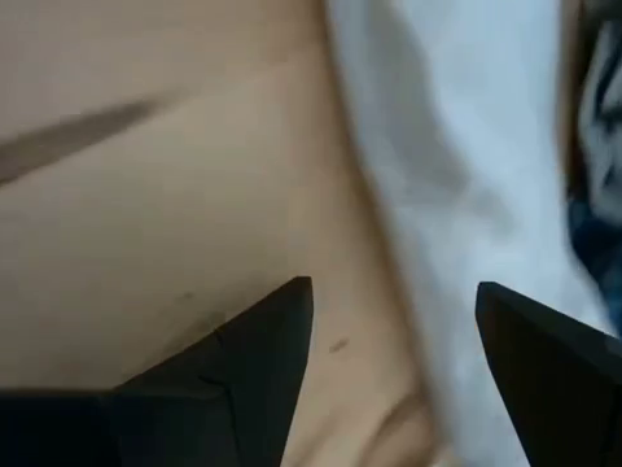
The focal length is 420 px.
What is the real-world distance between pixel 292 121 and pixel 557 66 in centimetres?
16.4

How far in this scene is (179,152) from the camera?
0.085 meters

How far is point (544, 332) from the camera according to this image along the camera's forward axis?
7.0 centimetres

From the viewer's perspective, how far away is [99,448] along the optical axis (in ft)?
0.126

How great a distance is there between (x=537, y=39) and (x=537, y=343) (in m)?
0.149

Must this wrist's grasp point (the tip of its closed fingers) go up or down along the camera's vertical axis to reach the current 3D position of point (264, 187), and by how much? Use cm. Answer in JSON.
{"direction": "up", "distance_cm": 2.9}

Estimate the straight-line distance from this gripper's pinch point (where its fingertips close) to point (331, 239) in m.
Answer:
0.025

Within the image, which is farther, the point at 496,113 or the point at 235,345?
the point at 496,113

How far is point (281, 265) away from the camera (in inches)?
4.26

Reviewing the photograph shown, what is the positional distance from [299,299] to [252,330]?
22 mm

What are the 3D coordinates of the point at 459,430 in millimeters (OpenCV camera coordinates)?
(61, 81, 168)

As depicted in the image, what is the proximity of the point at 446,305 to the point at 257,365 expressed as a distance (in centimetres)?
9.5

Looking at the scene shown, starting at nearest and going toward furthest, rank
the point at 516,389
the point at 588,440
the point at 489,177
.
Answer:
1. the point at 588,440
2. the point at 516,389
3. the point at 489,177

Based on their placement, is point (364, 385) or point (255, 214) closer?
point (255, 214)

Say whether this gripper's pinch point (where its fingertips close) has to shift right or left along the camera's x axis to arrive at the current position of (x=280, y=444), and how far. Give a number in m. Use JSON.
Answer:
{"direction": "left", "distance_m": 0.027}

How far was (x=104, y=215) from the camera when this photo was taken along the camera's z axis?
7.8 cm

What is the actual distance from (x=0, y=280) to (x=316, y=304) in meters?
0.072

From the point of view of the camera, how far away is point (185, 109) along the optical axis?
0.275ft

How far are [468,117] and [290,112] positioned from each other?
67 millimetres

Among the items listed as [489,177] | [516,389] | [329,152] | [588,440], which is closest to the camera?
[588,440]

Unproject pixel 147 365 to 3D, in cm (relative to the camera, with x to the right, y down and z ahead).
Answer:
(-3.3, 2.7, 8.9)

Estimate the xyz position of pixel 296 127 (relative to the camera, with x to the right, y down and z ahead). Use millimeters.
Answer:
(-3, -25, 102)

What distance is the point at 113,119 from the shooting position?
76mm

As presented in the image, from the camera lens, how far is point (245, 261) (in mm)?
101

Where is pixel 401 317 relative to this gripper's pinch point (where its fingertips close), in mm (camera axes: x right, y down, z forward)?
(12, 12, 42)

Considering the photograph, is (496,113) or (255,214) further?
(496,113)

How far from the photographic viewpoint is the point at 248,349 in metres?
0.068
